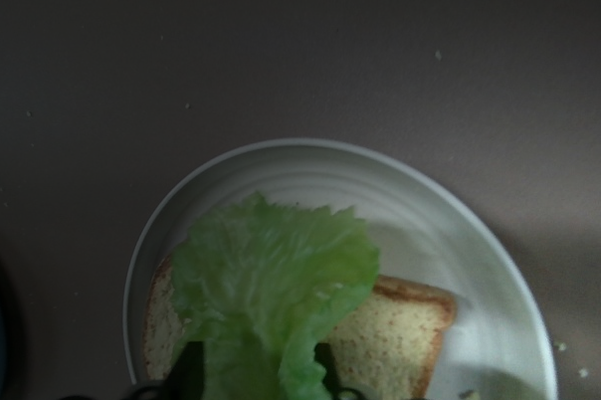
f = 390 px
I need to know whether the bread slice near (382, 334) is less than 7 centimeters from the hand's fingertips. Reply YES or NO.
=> YES
